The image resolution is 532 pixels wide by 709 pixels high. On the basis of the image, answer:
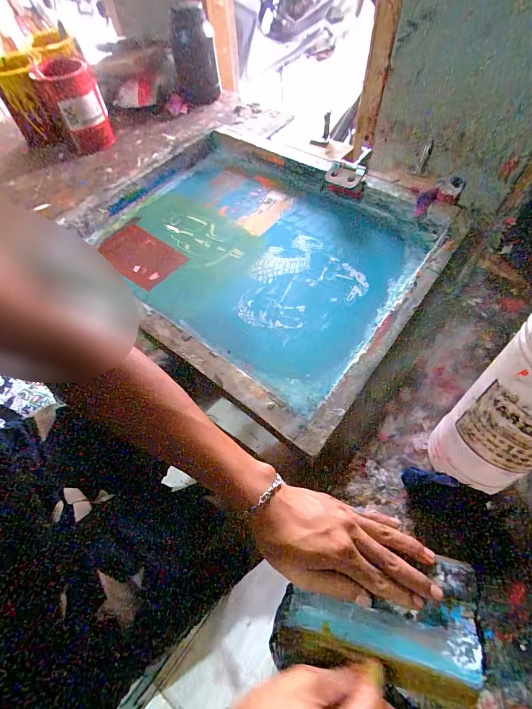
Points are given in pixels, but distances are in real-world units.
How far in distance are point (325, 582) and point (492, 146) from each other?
76.2 centimetres

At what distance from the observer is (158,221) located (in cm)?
62.1

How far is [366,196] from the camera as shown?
0.588 meters

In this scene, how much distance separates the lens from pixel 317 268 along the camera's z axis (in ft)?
1.798

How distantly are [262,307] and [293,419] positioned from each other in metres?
0.192

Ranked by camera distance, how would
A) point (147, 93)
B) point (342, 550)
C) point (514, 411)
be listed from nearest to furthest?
point (514, 411) < point (342, 550) < point (147, 93)

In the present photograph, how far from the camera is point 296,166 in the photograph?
25.51 inches

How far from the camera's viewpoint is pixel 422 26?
48.5 cm

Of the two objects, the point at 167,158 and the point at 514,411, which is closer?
the point at 514,411

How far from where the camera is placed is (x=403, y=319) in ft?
1.439

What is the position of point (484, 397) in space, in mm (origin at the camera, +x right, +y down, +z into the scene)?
(174, 34, 277)

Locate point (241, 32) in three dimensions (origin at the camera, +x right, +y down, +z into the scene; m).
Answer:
(-0.120, -1.592, 1.721)

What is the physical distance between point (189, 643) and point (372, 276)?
93.2 cm

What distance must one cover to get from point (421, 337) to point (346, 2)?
98.17 inches

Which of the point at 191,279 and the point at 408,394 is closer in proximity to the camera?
the point at 408,394

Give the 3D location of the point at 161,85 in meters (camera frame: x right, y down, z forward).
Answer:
(-0.245, -0.631, 0.816)

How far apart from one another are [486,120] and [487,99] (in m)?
0.036

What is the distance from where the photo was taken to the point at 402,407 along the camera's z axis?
421mm

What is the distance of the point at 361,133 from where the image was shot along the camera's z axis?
2.454ft

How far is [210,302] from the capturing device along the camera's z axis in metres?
0.518

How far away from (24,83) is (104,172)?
0.208 meters

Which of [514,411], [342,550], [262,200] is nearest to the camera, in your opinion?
[514,411]

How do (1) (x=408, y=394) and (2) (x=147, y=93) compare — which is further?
(2) (x=147, y=93)
